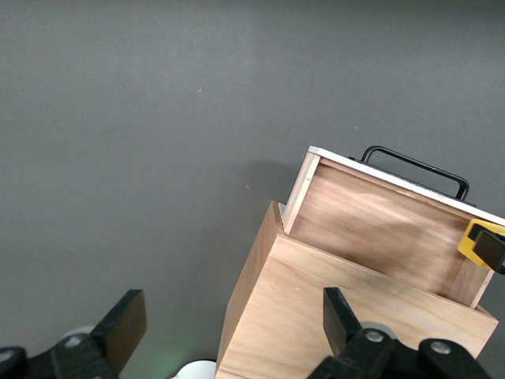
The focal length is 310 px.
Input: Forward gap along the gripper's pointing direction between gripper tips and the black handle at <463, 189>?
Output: around 0.293 m
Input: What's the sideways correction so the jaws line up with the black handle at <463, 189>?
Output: 0.321 m right
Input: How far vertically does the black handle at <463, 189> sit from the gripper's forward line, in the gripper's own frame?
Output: 0.041 m up
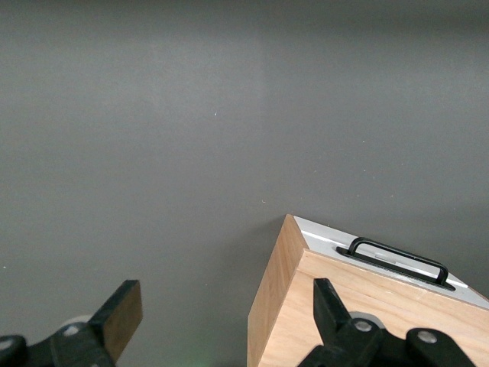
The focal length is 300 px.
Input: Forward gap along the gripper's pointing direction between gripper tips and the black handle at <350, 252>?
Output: around 0.301 m
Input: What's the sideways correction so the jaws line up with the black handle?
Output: 0.174 m right
